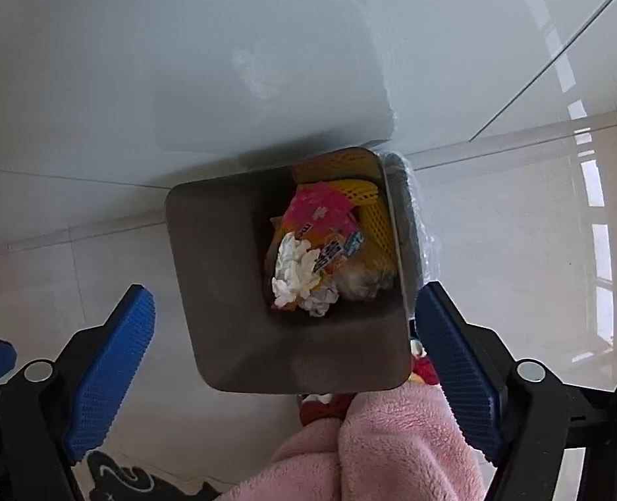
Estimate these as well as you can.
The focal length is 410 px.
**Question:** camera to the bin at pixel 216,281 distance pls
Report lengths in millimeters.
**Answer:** Looks like 412mm.

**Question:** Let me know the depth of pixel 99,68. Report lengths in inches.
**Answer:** The depth is 4.9in.

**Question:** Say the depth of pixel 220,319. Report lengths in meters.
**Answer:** I'd say 0.407m.

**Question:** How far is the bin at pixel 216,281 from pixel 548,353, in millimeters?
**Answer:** ~604mm

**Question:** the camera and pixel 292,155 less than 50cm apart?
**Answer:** Yes

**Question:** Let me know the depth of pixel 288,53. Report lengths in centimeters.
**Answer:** Close to 15.4cm.

